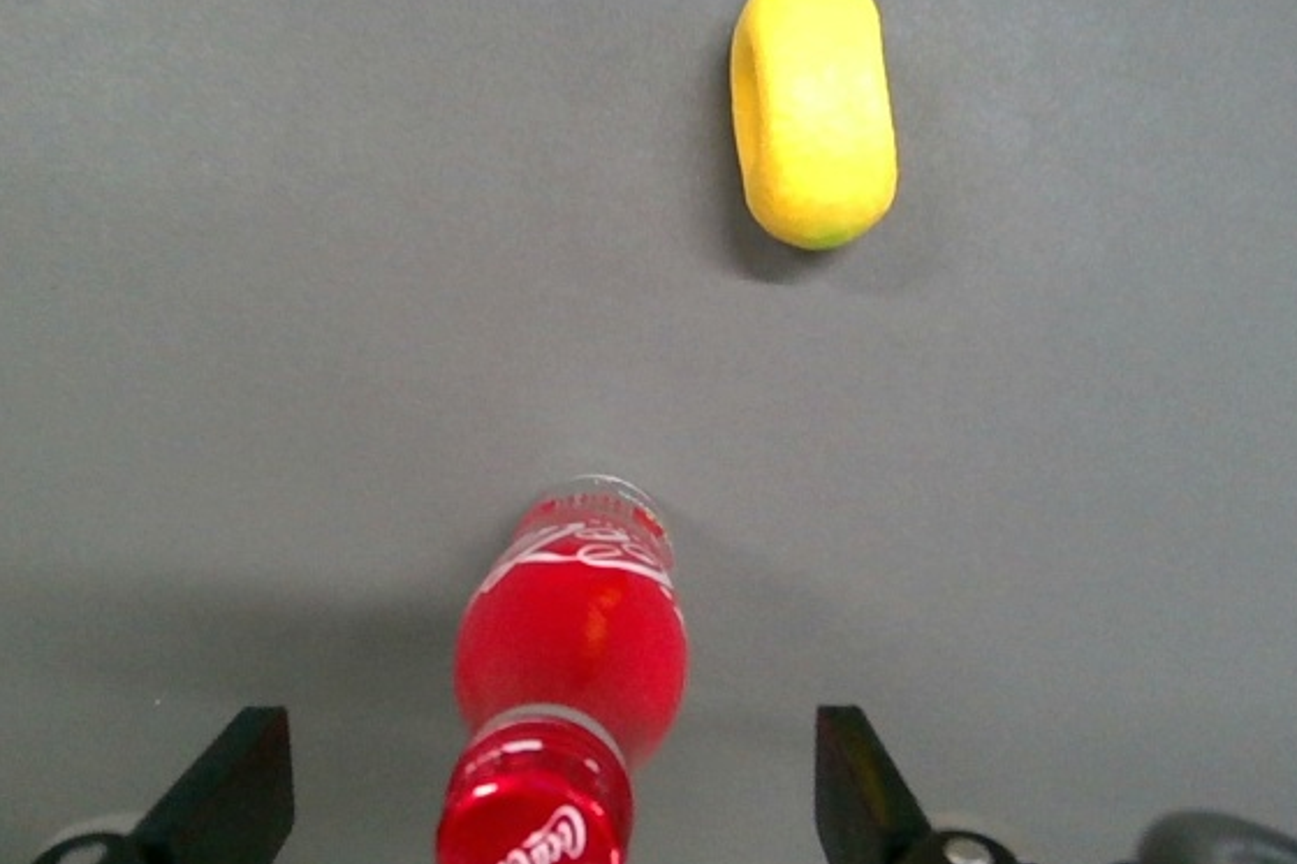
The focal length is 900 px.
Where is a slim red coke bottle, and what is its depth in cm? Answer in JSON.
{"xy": [570, 659], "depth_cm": 16.3}
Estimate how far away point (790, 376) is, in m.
0.30
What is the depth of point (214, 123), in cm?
29.9
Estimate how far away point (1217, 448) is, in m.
0.30
